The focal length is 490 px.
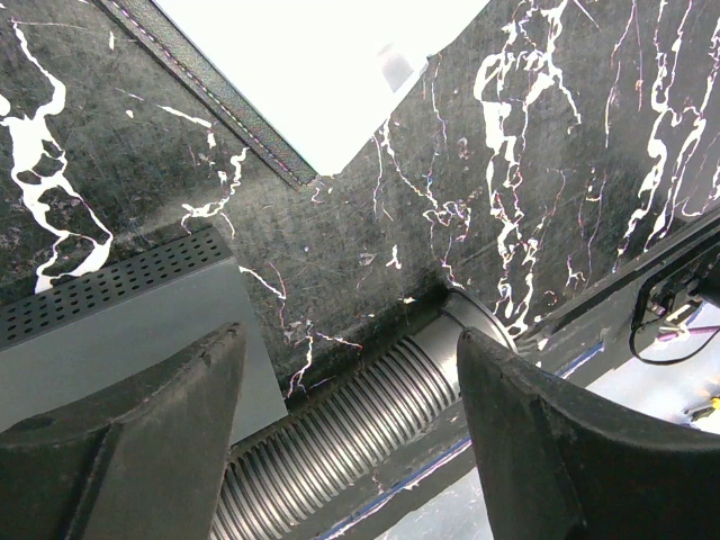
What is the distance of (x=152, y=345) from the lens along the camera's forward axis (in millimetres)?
178

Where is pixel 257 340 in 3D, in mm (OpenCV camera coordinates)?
(-43, 29, 203)

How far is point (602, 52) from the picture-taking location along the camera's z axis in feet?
0.852

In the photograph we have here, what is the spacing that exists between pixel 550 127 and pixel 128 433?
10.31 inches

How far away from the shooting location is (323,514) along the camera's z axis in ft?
1.188

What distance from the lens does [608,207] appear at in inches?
13.56

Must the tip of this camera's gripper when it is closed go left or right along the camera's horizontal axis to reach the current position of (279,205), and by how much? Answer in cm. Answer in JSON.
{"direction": "left", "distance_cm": 3.1}

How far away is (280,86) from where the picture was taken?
0.165 metres

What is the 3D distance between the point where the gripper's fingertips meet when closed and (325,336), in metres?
0.115

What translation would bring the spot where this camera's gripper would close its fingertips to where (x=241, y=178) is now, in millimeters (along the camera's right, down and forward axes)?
(-43, -55, 41)

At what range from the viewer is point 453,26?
7.59 inches

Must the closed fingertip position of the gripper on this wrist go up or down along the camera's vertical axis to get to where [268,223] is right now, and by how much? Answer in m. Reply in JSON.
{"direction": "up", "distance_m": 0.039}

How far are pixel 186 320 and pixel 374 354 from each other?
0.137 metres

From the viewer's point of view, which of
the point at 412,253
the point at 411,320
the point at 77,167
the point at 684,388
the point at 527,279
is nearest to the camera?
the point at 77,167

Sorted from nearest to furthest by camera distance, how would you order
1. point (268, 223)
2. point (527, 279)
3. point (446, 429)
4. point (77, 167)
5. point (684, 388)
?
point (77, 167) → point (268, 223) → point (527, 279) → point (446, 429) → point (684, 388)

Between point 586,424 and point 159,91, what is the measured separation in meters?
0.156

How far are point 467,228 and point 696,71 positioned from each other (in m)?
0.195

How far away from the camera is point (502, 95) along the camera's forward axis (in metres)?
0.239

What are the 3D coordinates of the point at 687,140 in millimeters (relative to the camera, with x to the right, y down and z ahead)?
(240, -95, 355)

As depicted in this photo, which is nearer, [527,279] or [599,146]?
[599,146]

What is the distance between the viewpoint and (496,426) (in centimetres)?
10.8

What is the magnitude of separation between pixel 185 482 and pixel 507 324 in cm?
29.7

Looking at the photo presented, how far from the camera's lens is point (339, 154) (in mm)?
190

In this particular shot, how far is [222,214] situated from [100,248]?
46 millimetres

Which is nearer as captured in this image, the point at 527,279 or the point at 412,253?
the point at 412,253

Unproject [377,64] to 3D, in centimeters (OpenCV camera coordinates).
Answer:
(0.6, -7.5, 17.9)
